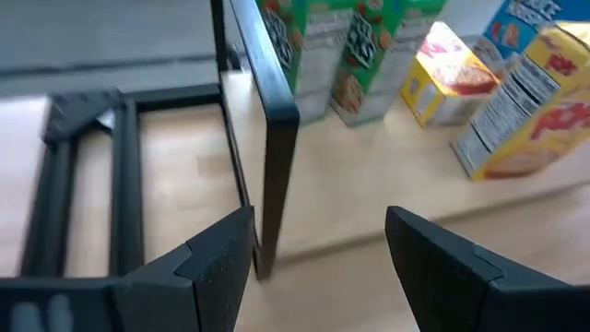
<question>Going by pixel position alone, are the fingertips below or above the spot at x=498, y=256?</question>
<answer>The fingertips appear above the spot at x=498, y=256 in the frame.</answer>
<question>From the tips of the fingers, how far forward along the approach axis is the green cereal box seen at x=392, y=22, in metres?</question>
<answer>0.128 metres from the fingertips.</answer>
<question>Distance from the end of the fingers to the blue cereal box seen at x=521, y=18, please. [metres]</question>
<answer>My estimate: 0.315 metres.</answer>
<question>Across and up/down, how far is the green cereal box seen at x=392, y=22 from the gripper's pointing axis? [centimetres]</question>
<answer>Move the gripper 5.4 centimetres right and 8.0 centimetres up.</answer>
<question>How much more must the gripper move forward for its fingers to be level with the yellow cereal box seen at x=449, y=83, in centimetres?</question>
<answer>18.6 centimetres forward.</answer>
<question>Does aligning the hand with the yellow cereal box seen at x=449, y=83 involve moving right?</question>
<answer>yes</answer>
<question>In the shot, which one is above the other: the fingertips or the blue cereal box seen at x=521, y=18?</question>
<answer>In the shot, the blue cereal box seen at x=521, y=18 is above the fingertips.</answer>
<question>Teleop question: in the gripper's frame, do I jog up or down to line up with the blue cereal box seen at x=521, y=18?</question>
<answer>In the gripper frame, pointing straight at the blue cereal box seen at x=521, y=18 requires the gripper to move up.</answer>
